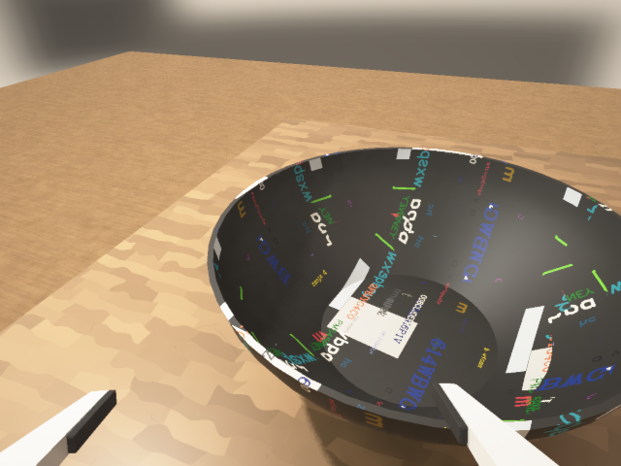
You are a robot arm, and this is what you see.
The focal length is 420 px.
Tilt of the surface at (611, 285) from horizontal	58°
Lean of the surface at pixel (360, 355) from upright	90°
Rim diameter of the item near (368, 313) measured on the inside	0.252 meters
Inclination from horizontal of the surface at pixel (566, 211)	67°
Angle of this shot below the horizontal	34°
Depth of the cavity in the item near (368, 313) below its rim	0.087 meters
